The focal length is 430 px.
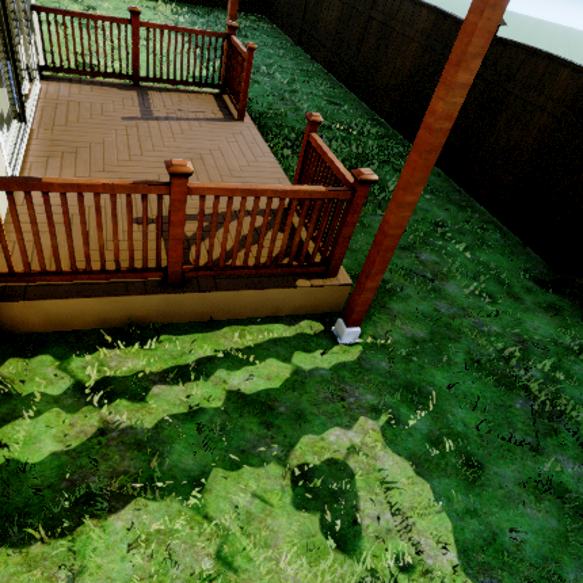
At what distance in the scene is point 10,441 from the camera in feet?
8.63

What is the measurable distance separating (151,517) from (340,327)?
7.18 ft

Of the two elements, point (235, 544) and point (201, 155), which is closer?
point (235, 544)

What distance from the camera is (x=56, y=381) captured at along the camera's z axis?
119 inches

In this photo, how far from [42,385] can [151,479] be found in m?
1.05

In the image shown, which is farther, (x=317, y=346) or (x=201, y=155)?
(x=201, y=155)

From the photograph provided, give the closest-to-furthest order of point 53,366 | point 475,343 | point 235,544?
point 235,544 → point 53,366 → point 475,343

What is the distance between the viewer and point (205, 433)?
2.98 m

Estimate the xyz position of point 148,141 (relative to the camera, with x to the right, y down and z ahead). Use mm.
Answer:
(-1806, -1878, 5414)

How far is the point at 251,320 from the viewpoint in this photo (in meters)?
3.93

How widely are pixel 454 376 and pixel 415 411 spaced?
66cm

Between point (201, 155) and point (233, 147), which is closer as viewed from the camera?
point (201, 155)

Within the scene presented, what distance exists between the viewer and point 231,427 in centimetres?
306

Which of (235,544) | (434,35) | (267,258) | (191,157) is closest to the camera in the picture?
(235,544)

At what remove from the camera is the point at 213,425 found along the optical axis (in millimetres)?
2959

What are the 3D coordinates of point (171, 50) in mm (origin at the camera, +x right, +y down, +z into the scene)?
(-2775, -5518, 9986)

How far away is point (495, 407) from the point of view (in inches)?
149

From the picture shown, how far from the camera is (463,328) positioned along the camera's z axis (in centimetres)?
452

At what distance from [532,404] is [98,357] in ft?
12.0

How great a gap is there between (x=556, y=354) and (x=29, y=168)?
5.71 meters

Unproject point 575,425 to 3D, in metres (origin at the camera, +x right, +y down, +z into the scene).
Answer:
(2.43, 1.15, 3.84)

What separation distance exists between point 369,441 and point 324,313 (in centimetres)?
138

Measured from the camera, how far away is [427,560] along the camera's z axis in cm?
268
